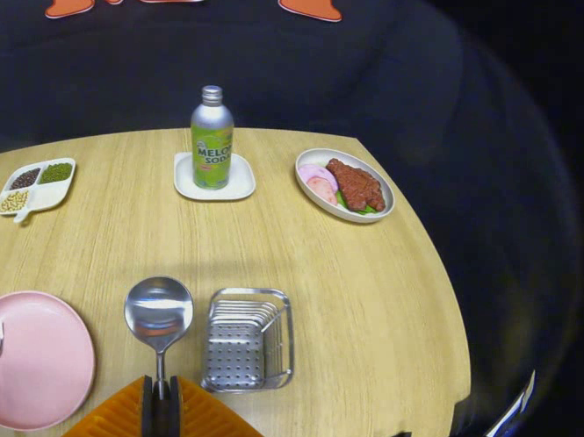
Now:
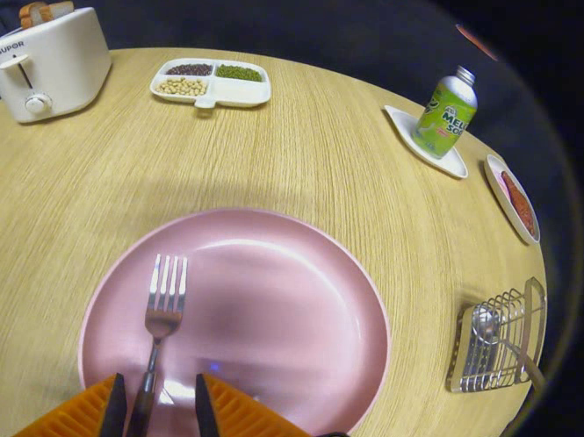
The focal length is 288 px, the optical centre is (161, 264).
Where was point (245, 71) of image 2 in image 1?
[61, 169]
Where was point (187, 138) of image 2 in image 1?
[13, 244]
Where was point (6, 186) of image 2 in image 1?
out of view
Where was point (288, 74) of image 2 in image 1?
[101, 153]
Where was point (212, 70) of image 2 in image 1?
[38, 176]
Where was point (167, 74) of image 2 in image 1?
[9, 189]
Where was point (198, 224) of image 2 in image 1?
[1, 304]
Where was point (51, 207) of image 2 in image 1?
out of view
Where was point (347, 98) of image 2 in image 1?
[141, 164]
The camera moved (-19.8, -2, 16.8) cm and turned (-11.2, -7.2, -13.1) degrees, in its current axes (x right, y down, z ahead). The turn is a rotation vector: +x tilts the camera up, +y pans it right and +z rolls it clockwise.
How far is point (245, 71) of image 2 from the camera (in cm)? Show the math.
Match in image 1: (61, 169)
Lens distortion: too large to triangulate
Depth by eye ~ 31.7 cm
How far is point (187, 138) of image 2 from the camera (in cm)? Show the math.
Match in image 1: (13, 244)
Lens distortion: too large to triangulate
Depth by eye ~ 27.9 cm
